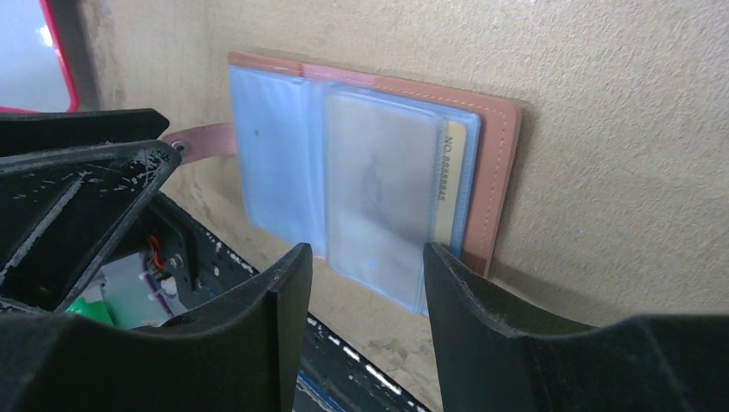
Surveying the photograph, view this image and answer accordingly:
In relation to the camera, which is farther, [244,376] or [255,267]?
[255,267]

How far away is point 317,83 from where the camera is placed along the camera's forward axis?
162 mm

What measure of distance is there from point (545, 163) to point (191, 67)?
223 mm

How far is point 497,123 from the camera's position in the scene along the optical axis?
0.121 meters

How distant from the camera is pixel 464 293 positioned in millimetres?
91

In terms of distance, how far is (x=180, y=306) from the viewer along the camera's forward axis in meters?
0.423

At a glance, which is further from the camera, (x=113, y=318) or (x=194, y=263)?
(x=113, y=318)

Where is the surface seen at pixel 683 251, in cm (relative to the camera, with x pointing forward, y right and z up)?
(10.3, 8.7, -1.1)

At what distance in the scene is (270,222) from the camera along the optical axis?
8.54 inches

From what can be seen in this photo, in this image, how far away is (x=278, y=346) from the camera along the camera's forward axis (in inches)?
3.70

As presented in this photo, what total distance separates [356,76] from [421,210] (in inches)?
2.37

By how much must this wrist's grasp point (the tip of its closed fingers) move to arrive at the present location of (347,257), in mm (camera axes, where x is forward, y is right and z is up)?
(34, -10, -7)

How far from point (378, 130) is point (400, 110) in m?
0.013

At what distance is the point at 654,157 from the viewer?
100 mm

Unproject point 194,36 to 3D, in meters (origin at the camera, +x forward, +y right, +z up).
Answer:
(0.224, -0.107, 0.107)

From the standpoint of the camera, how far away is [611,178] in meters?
0.108

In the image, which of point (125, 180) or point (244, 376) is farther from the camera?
point (125, 180)

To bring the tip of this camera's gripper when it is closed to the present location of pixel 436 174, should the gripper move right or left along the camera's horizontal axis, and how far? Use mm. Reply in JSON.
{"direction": "right", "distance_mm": 25}

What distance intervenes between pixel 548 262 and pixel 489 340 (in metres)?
0.074

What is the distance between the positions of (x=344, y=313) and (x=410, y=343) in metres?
0.048

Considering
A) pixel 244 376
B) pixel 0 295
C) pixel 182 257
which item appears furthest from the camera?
pixel 182 257

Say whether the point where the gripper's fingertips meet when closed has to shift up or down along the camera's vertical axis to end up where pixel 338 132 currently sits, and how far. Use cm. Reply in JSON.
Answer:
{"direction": "up", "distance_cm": 4.9}

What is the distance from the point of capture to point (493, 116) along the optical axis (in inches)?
4.82

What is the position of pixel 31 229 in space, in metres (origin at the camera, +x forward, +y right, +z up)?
(0.141, -0.130, -0.007)

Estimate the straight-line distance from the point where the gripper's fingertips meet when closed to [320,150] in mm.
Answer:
54

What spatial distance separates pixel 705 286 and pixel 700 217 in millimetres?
20

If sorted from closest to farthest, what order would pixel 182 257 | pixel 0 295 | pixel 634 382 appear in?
1. pixel 634 382
2. pixel 0 295
3. pixel 182 257
